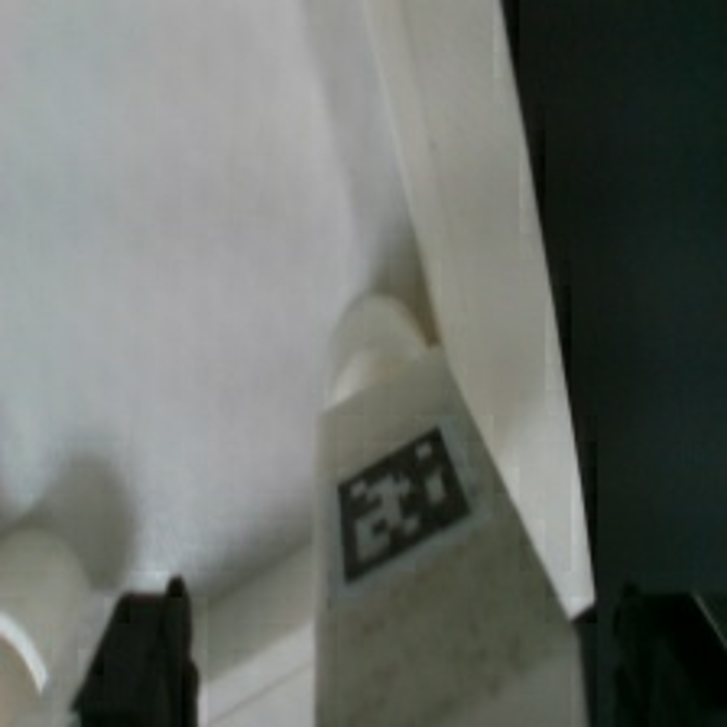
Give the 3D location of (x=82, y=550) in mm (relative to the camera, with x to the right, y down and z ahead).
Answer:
(-88, 33, 159)

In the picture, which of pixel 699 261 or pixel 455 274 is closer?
pixel 455 274

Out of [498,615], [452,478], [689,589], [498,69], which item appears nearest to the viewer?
[498,615]

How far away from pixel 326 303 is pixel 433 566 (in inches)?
3.36

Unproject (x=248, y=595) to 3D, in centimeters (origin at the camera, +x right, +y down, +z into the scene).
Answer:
(-3.7, 4.1, 15.9)

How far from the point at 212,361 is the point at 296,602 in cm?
4.7

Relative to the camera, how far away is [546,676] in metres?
0.058

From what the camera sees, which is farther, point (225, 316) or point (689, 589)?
point (689, 589)

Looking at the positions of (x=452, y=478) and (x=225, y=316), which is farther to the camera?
(x=225, y=316)

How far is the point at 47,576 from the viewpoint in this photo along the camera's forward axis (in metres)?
0.149

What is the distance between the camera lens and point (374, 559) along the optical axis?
0.079 metres

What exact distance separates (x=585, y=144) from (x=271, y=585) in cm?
12.0

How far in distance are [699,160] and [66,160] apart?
0.597 feet

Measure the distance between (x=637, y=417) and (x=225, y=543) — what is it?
0.441 feet

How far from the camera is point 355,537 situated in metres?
0.084

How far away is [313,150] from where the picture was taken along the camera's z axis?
5.67 inches

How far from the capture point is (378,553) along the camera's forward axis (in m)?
0.079

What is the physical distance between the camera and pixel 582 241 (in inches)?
6.14

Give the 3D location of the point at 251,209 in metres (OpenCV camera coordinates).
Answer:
(-0.033, -0.024, 0.146)

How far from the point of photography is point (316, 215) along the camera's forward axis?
5.79 inches

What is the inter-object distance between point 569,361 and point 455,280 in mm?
56

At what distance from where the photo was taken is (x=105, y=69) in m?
0.136

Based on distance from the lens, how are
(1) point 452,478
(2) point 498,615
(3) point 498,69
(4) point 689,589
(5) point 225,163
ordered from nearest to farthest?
1. (2) point 498,615
2. (1) point 452,478
3. (3) point 498,69
4. (5) point 225,163
5. (4) point 689,589
